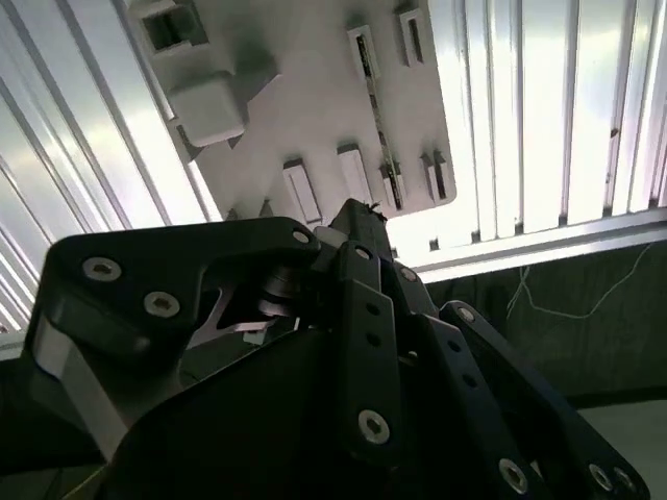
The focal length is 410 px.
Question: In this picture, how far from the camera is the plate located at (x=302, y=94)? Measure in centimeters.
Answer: 31.8 centimeters

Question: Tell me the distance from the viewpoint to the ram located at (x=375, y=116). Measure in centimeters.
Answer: 32.5 centimeters

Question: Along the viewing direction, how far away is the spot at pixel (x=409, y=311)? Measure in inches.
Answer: 4.2 inches

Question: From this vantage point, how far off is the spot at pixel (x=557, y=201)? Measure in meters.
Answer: 0.373 meters

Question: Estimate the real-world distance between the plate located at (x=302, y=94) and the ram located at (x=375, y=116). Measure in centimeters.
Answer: 5.9 centimeters

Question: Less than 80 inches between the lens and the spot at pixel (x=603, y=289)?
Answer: Yes

